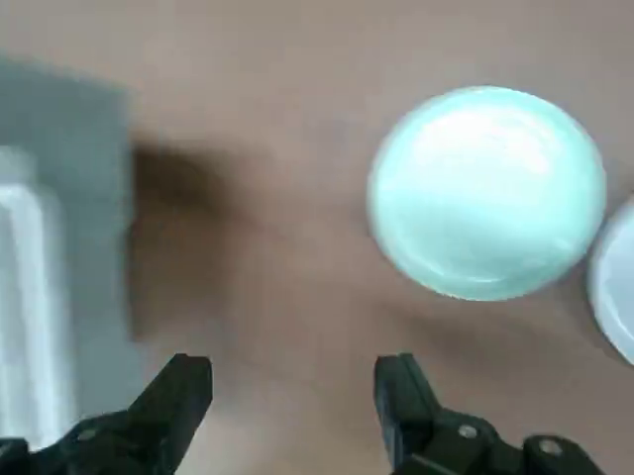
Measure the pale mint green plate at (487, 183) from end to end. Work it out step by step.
Real span ≈ 18.8 cm
Opposite edges: (486, 87), (486, 300)
Span in pixels = 300 - 87 = 213 px
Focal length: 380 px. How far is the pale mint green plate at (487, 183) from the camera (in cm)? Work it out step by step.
Distance from the camera = focal length · real span / span in pixels = 380 · 18.8 / 213 = 33.5 cm
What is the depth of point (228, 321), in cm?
48.4
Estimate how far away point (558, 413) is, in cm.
35.1
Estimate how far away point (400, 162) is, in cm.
36.9
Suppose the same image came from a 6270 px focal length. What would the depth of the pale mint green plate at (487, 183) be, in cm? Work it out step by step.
Distance from the camera = focal length · real span / span in pixels = 6270 · 18.8 / 213 = 553.4 cm
